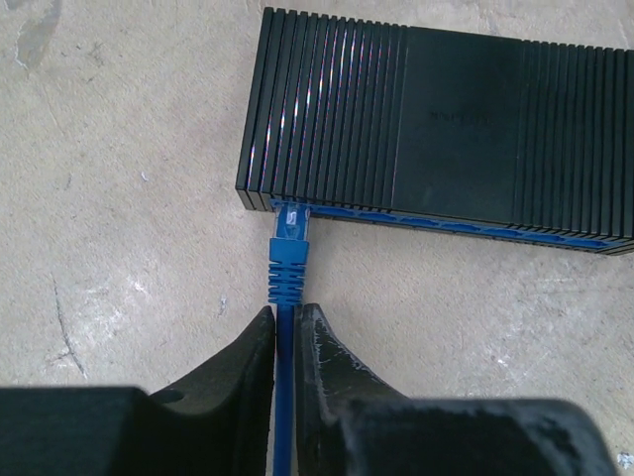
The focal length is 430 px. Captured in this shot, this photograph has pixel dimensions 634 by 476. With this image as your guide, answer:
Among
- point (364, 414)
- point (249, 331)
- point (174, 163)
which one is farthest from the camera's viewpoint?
point (174, 163)

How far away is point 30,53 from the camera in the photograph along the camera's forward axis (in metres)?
0.172

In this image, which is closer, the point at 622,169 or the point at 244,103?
the point at 622,169

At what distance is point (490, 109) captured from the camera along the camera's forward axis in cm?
14.0

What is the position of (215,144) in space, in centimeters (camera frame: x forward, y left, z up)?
(16.6, 4.0, 3.7)

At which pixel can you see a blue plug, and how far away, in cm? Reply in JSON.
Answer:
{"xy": [289, 233], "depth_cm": 14.2}

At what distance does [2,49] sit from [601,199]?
9.16 inches

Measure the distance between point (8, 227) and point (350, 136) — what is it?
13.4 cm

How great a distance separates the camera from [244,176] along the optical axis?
0.136 meters

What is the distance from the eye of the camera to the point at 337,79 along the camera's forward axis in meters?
0.141

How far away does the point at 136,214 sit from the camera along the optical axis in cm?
16.2

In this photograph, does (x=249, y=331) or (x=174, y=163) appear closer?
(x=249, y=331)

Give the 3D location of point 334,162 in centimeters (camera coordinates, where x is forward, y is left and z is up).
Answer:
(13.7, -0.6, 2.4)

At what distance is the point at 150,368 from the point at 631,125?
0.185 metres

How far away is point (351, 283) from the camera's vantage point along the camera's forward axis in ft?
0.518

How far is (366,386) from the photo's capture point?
7.9 cm

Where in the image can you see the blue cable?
(284, 397)

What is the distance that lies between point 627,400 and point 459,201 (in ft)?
0.320

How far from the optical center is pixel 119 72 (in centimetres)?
17.1
